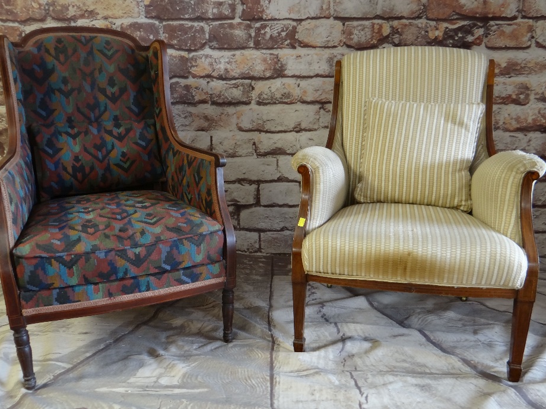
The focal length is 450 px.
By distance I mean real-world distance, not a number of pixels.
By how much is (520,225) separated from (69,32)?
168 cm

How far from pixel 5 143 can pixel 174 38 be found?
895 millimetres

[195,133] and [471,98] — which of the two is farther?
[195,133]

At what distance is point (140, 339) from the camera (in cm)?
148

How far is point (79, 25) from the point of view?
6.27ft

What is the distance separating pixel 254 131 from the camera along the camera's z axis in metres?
2.05

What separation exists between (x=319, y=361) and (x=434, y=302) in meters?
0.63

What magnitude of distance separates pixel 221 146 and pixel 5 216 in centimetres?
105

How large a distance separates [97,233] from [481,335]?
4.11ft

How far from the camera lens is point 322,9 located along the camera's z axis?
1.90 metres

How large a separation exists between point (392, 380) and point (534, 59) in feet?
4.86

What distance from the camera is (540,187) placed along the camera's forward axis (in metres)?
2.03

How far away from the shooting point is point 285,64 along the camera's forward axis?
6.46ft

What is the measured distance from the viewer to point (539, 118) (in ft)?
6.43

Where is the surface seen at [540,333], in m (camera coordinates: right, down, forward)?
(0.88, 0.43, 1.50)

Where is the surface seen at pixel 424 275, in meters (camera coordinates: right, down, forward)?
(0.41, 0.19, 1.22)

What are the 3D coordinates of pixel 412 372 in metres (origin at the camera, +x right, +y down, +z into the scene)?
(0.40, 0.48, 1.31)

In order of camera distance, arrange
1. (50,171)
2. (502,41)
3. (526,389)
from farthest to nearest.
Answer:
(502,41)
(50,171)
(526,389)

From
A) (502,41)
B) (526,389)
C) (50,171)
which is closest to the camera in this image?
(526,389)

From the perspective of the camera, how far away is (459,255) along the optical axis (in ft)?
3.93

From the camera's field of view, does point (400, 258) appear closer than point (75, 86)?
Yes

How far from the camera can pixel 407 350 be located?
1.41 metres
